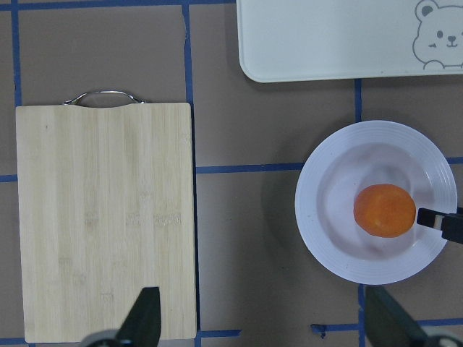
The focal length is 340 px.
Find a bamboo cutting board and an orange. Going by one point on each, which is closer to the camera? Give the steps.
Bamboo cutting board: at (105, 173), depth ~ 47.0 cm
Orange: at (385, 209), depth ~ 41.6 cm
Compare the depths: 41.6 < 47.0
Closer: orange
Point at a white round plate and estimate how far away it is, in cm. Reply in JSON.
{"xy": [373, 152], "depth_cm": 46.7}
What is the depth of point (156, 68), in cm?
47.8
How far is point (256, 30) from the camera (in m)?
0.48
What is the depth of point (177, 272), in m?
0.48
